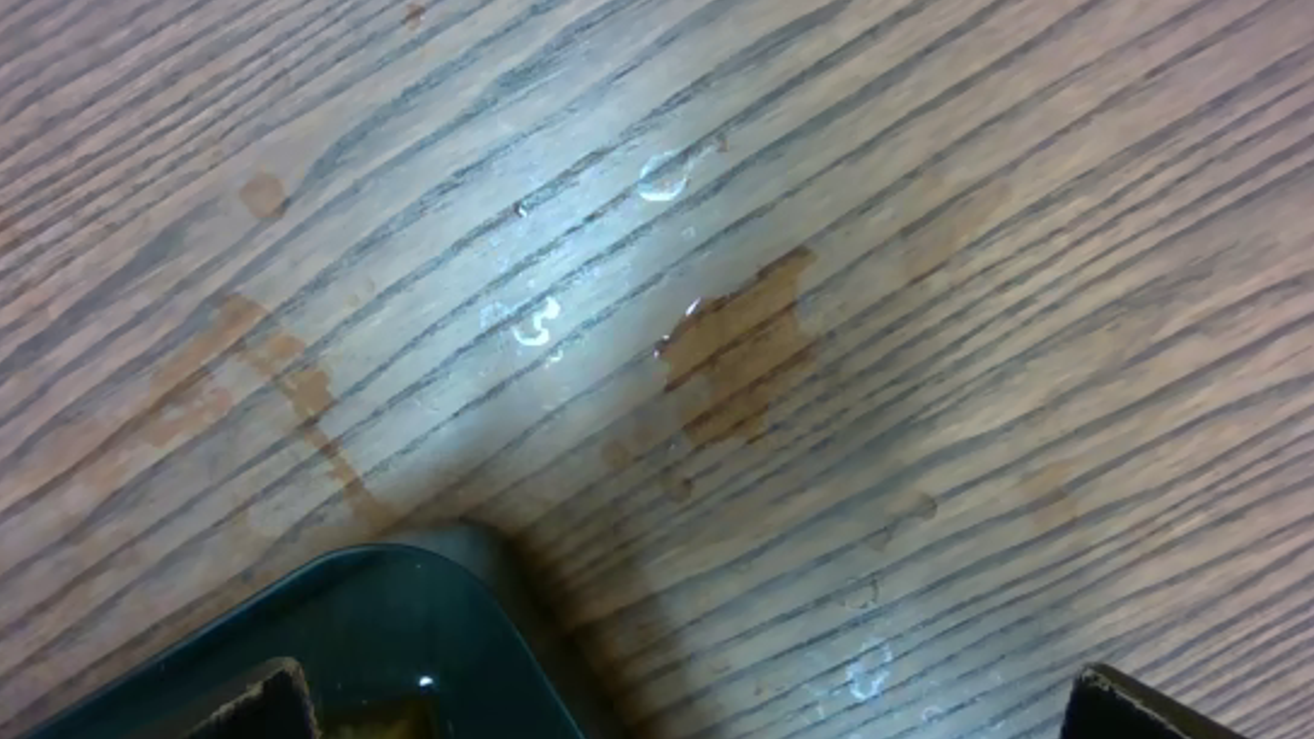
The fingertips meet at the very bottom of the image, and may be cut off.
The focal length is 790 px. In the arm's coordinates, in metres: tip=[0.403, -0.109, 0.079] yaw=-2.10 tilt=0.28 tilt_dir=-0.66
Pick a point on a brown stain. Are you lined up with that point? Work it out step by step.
Brown stain: pixel (742, 332)
Spot straight below the gripper: (671, 514)
Error right in the picture: about 0.015 m
Error up in the picture: about 0.041 m
Picture right, in the arm's axes = (cos(yaw), sin(yaw)) = (cos(-2.10), sin(-2.10)) = (-0.505, -0.863)
Picture up, in the arm's axes = (-sin(yaw), cos(yaw)) = (0.863, -0.505)
Move = error right * picture right + error up * picture up = 0.015 * (-0.505, -0.863) + 0.041 * (0.863, -0.505) = (0.028, -0.034) m
Target = tip + move = (0.403, -0.109) + (0.028, -0.034) = (0.431, -0.143) m
Distance to move = sqrt(0.028^2 + (-0.034)^2) = 0.044 m
Lined up (within 0.02 m)? 0.044 >= 0.02, so no
